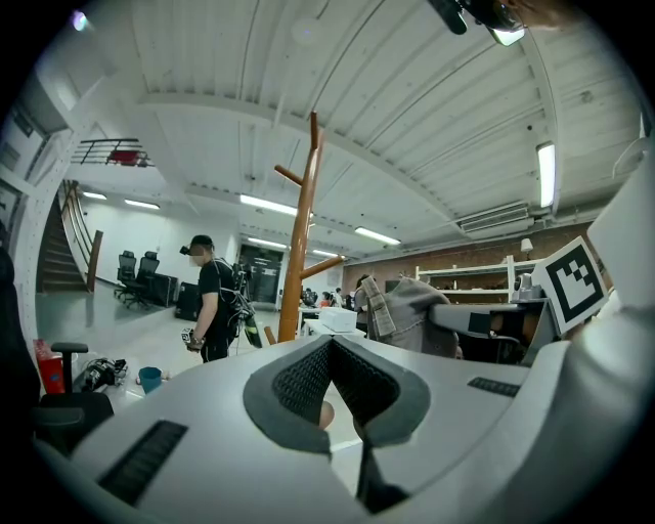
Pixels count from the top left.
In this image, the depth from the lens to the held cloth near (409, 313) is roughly 154 mm.
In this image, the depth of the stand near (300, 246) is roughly 290 mm.
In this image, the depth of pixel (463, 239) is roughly 2922 mm.
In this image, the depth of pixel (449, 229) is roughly 2917 mm.
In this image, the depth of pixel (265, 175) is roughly 1805 mm.
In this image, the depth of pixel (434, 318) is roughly 141 mm.
